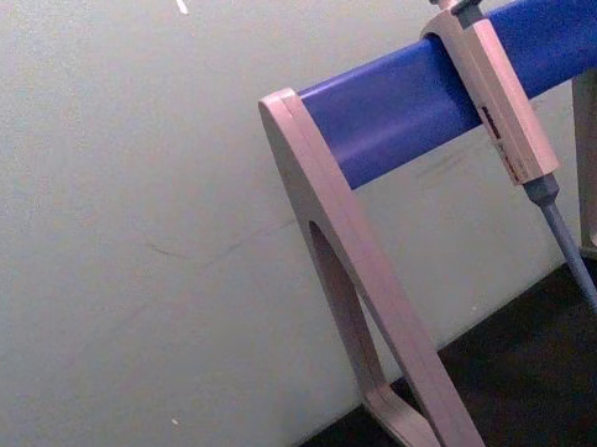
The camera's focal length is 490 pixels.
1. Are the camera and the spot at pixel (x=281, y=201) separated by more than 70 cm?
no
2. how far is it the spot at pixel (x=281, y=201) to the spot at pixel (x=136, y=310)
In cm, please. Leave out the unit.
13.6
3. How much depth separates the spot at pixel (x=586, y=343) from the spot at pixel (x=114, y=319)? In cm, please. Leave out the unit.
9.8
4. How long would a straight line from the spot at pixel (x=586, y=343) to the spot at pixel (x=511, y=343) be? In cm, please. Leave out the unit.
5.3
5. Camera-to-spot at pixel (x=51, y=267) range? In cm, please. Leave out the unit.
35.4
